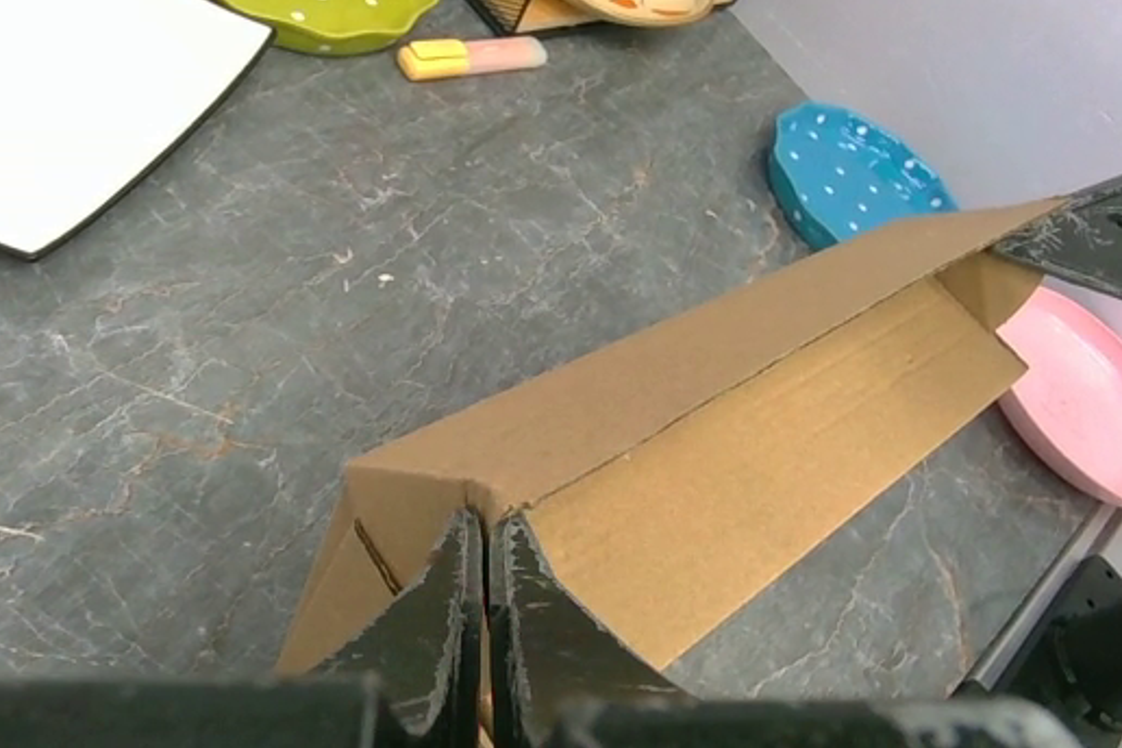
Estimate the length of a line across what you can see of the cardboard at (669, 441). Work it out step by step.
Physical size ≈ 7.2 cm
Edge pixels: (625, 340), (742, 605)
Size in pixels = sqrt((742 - 625)^2 + (605 - 340)^2) = 290 px
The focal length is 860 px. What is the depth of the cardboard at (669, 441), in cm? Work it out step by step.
Depth = focal length * physical size / size in pixels = 860 * 7.2 / 290 = 21.4 cm
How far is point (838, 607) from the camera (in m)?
0.46
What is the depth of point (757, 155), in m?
0.67
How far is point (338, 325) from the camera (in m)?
0.42
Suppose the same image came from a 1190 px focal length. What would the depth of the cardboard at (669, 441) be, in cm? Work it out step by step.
Depth = focal length * physical size / size in pixels = 1190 * 7.2 / 290 = 29.5 cm
